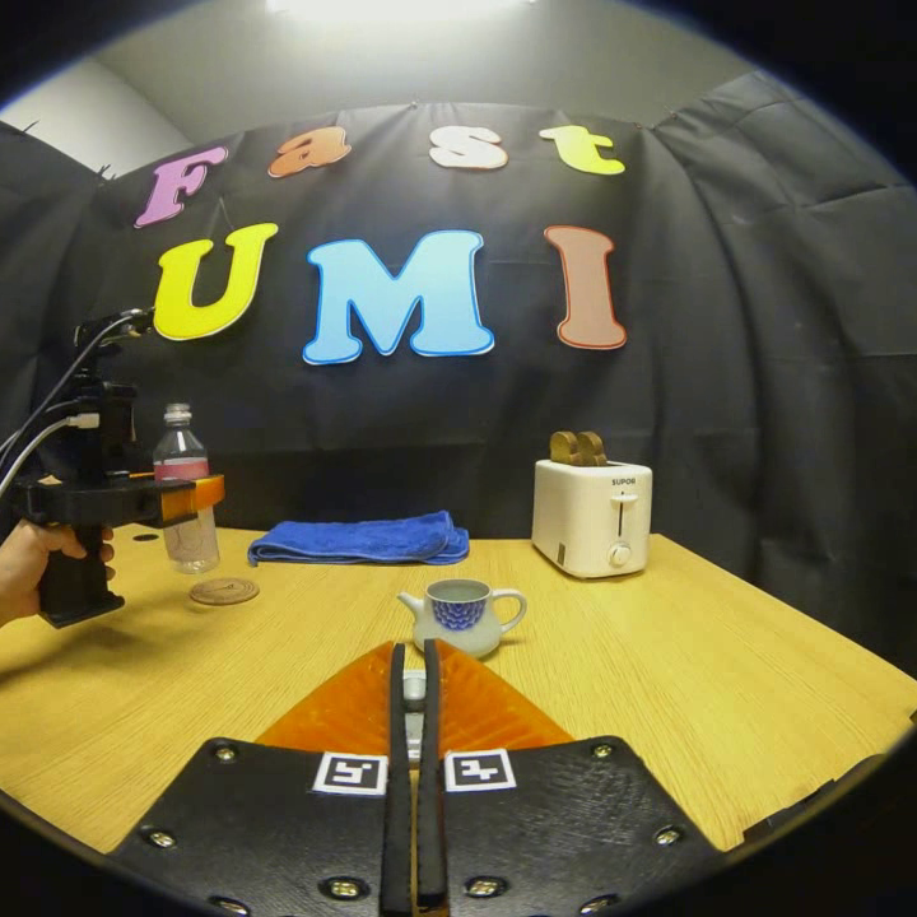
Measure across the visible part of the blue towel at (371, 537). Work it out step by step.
Real span ≈ 34.1 cm
Edge pixels: (257, 539), (467, 537)
Apparent span = √((467 − 257)² + (539 − 537)²) = 210 px
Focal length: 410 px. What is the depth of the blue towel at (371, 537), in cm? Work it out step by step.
Distance from the camera = focal length × real span ÷ apparent span = 410 × 34.1 ÷ 210 = 66.6 cm
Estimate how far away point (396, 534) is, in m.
0.651
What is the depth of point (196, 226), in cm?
72.4
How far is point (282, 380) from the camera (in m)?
0.723
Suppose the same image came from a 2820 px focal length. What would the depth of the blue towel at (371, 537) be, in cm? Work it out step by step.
Distance from the camera = focal length × real span ÷ apparent span = 2820 × 34.1 ÷ 210 = 457.9 cm
